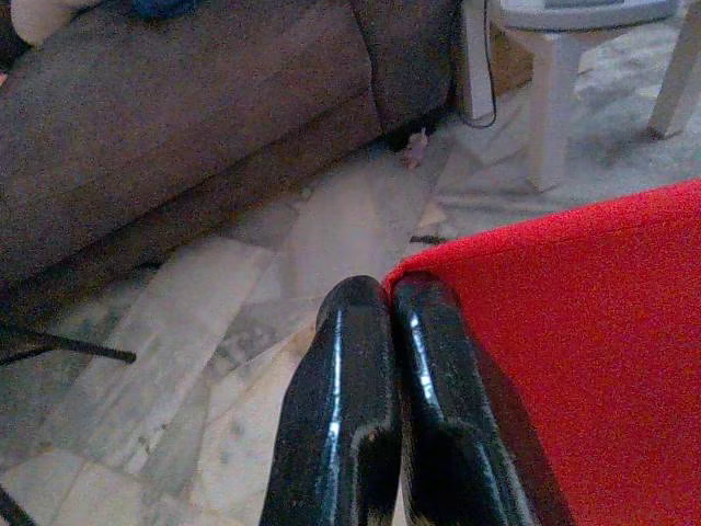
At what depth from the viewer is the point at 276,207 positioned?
3.330 ft

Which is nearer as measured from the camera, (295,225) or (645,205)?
(645,205)

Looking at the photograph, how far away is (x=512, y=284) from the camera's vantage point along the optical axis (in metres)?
0.097

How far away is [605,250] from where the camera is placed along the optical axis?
0.306 feet

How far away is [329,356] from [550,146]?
2.707ft

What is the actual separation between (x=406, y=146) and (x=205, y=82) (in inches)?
18.20

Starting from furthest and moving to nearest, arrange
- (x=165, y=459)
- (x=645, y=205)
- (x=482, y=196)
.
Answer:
(x=482, y=196) > (x=165, y=459) > (x=645, y=205)

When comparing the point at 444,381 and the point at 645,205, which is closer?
the point at 444,381

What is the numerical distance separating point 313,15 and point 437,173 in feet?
1.312

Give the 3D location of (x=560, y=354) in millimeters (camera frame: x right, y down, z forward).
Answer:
(49, 22, 105)

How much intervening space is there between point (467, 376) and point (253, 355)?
2.632ft

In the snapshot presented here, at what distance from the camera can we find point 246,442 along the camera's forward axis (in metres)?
0.740

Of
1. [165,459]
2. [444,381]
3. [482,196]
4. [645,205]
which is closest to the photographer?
[444,381]

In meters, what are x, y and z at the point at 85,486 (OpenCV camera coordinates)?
(-0.462, 0.385, 0.761)

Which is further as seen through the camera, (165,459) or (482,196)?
(482,196)

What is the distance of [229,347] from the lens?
84.0 cm

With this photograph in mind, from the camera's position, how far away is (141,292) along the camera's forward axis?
0.959 metres

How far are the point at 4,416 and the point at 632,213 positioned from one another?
44.04 inches

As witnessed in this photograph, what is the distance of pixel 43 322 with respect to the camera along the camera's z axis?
97.4cm

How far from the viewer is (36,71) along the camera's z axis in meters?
0.787

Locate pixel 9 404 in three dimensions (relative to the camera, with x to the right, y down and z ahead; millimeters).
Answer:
(-686, 283, 879)

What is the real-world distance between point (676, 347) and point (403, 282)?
6.9 centimetres

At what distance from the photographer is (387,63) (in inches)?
32.74
